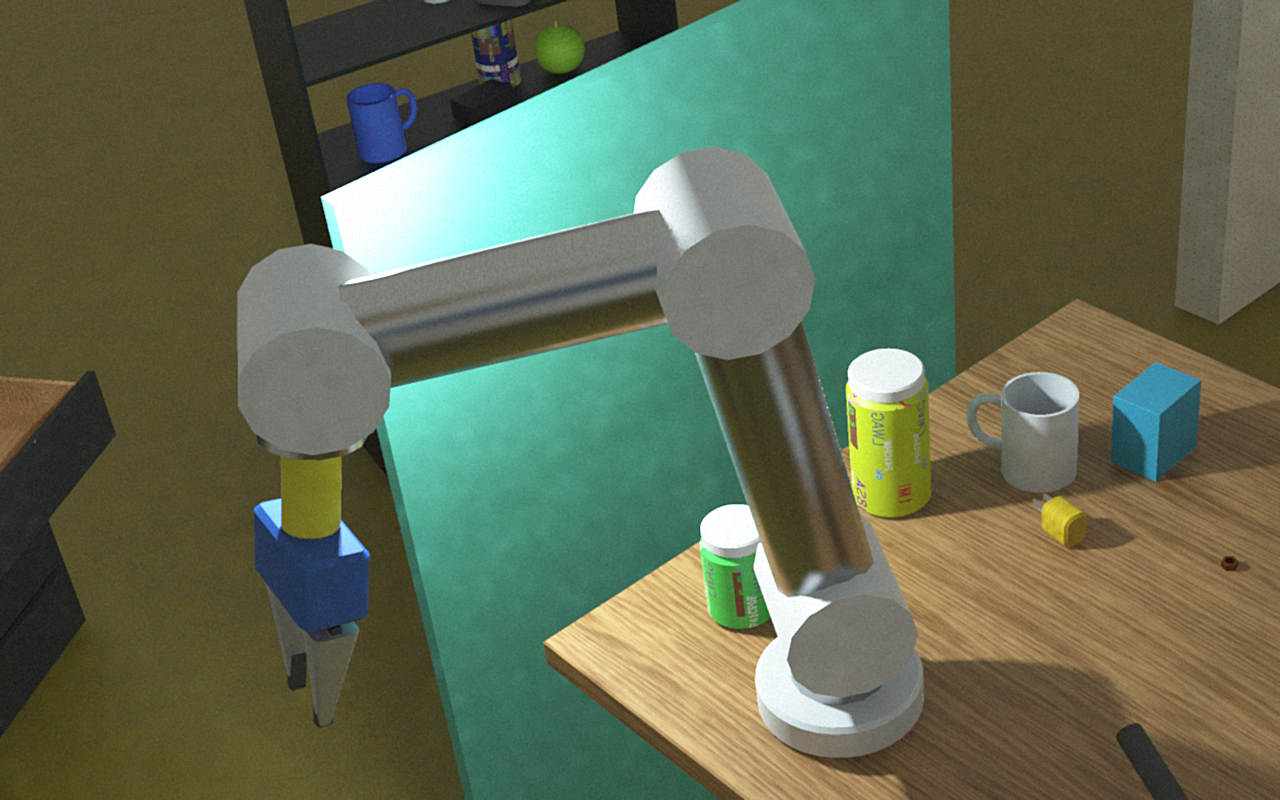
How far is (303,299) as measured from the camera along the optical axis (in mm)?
1335

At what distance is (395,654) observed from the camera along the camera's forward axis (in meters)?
2.76

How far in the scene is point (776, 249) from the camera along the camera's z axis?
129.0cm

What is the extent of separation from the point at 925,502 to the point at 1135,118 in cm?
221.3

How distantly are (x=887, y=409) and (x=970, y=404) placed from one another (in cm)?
13.8

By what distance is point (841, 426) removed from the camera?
7.249 feet

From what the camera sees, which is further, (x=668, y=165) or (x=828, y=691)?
(x=828, y=691)

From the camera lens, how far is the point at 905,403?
173.1 cm

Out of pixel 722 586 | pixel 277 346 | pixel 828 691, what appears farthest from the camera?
pixel 722 586

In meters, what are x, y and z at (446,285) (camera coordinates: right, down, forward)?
(-0.135, -0.080, 1.334)

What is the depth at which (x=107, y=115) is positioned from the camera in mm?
4338

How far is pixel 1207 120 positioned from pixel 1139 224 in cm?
48.3

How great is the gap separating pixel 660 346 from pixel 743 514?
12.69 inches

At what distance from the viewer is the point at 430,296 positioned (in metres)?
1.33

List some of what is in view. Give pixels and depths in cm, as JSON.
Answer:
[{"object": "jar", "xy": [732, 568], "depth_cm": 165.9}, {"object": "plug", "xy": [1062, 520], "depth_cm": 173.1}]

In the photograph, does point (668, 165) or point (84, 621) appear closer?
point (668, 165)

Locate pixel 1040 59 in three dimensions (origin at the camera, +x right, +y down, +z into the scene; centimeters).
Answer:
(84.9, -72.2, 405.0)

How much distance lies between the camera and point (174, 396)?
132.73 inches
